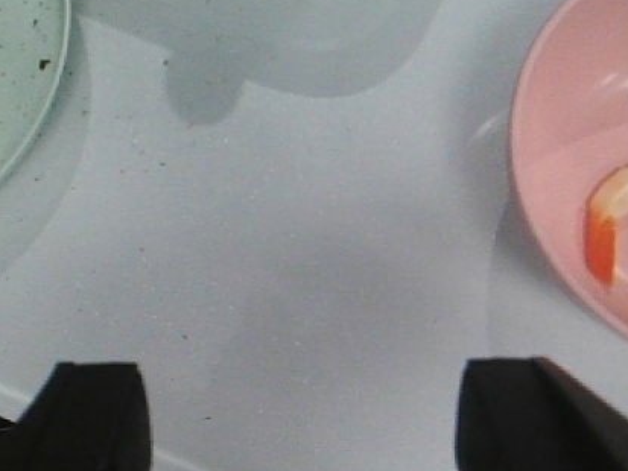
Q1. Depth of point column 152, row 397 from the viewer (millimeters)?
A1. 270 millimetres

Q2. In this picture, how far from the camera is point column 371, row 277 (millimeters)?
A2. 278 millimetres

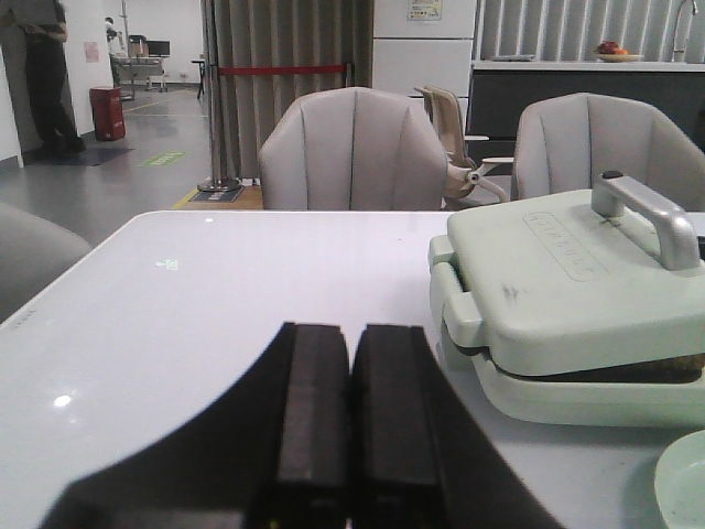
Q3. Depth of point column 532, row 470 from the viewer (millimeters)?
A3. 364 millimetres

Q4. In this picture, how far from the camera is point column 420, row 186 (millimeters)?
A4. 1417 millimetres

